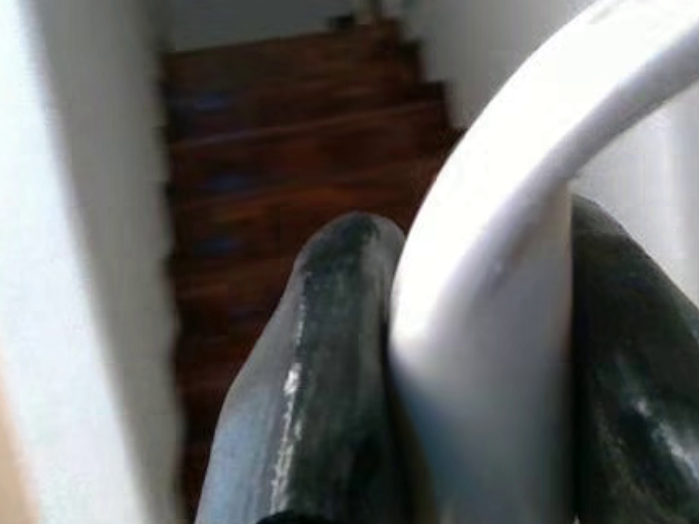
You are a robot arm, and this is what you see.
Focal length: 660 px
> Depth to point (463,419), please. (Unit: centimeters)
6.5 cm
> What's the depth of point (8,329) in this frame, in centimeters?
87.3 cm
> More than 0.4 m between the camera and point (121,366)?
yep
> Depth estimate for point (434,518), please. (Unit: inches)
2.8 in
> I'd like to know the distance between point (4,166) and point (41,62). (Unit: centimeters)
14.3 cm
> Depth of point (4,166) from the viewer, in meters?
0.862 m
